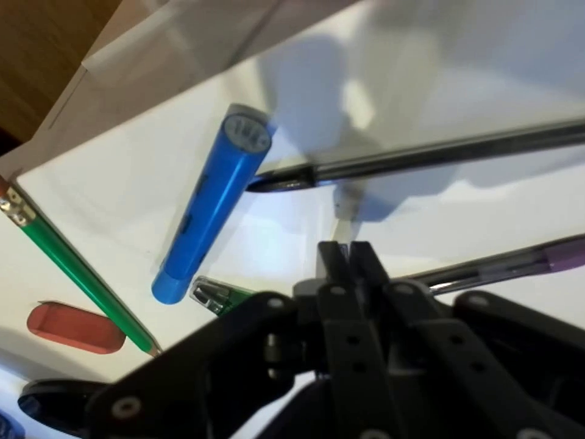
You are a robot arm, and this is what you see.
Q: How much farther away does point [55, 99] sit than the blue marker @ [214, 200]?
A) 0.45 m
B) 0.98 m
A: B
Q: What's the camera depth reading for point [268, 292]?
A) 0.04 m
B) 0.02 m
C) 0.12 m
D) 0.07 m
A: C
Q: Guess how far point [450, 271] is from the lens.
A) 0.44 m
B) 0.21 m
C) 0.93 m
A: B
Q: In the actual world, point [450, 271] is how far from the blue marker @ [214, 200]?
A) 0.20 m
B) 0.11 m
A: B
